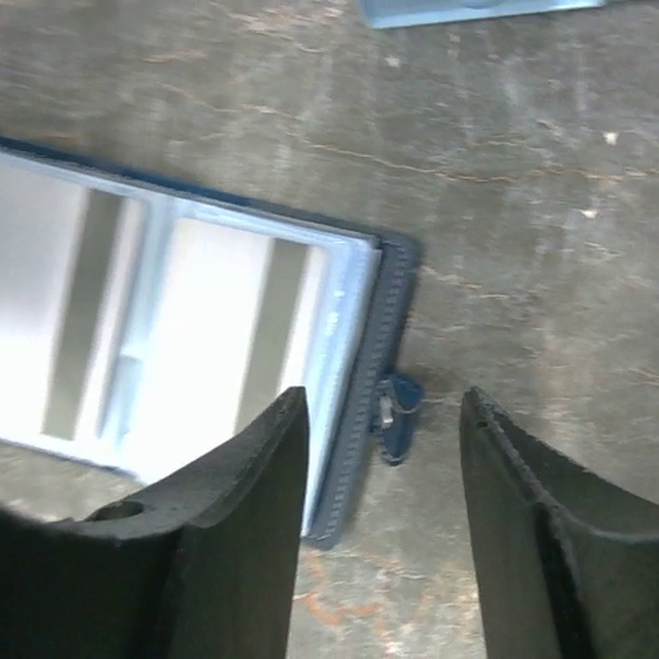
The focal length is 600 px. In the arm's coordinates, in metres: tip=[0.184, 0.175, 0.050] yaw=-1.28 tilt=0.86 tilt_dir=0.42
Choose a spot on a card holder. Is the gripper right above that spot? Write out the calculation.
Card holder: pixel (153, 298)
Spot straight below the gripper: (404, 379)
Error right in the image ≈ -0.082 m
Error up in the image ≈ 0.027 m
Image right, in the arm's axes = (cos(yaw), sin(yaw)) = (cos(-1.28), sin(-1.28)) = (0.287, -0.958)
Image up, in the arm's axes = (-sin(yaw), cos(yaw)) = (0.958, 0.287)
Move = error right · image right + error up · image up = -0.082 · (0.287, -0.958) + 0.027 · (0.958, 0.287) = (0.002, 0.086) m
Goal = tip + move = (0.184, 0.175) + (0.002, 0.086) = (0.186, 0.261) m
Distance to move = √(0.002² + 0.086²) = 0.086 m
Lined up (within 0.02 m)? 0.086 ≥ 0.02, so no
